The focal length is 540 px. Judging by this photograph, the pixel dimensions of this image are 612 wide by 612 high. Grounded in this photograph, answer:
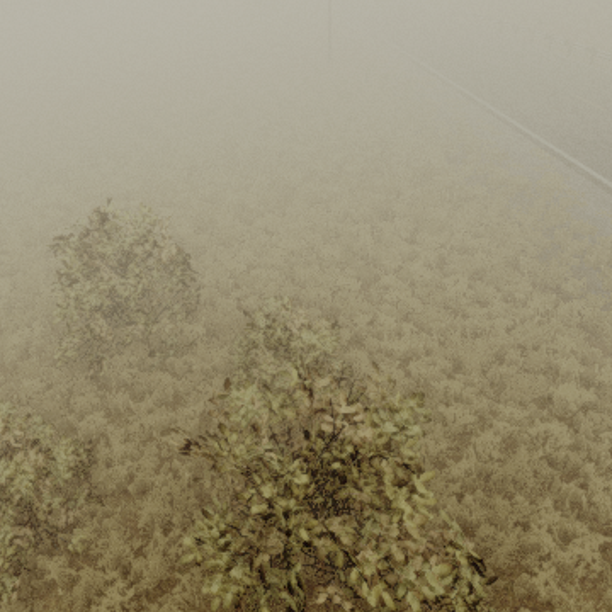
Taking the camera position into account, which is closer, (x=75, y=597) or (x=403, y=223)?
(x=75, y=597)

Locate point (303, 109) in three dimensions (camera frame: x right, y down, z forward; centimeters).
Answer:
(-18, -911, 2447)

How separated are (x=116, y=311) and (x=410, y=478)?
24.3ft

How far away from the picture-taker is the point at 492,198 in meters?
17.6

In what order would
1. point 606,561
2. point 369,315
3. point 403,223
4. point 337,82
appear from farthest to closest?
point 337,82 → point 403,223 → point 369,315 → point 606,561

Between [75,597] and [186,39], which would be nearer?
[75,597]

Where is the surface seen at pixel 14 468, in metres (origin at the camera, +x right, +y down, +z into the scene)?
(-3.96, 2.18, 7.12)

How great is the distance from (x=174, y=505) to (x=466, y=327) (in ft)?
23.5

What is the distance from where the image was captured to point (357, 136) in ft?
71.3

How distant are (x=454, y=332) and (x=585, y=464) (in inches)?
141

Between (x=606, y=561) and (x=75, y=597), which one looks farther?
(x=606, y=561)

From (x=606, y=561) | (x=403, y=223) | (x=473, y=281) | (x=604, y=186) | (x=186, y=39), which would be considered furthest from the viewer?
(x=186, y=39)

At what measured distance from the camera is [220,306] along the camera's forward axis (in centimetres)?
1274

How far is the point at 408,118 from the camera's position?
23318 millimetres

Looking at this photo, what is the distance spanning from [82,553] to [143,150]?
16676 mm

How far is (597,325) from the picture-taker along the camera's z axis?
41.3ft

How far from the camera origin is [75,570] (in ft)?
26.6

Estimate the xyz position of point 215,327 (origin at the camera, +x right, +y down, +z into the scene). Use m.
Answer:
(-2.10, 0.43, 12.18)

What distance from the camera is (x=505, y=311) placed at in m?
13.0

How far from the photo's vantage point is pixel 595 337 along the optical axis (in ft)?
41.1

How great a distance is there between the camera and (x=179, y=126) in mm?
23237

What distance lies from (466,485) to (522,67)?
85.6 feet

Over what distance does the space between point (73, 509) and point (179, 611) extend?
2310 millimetres
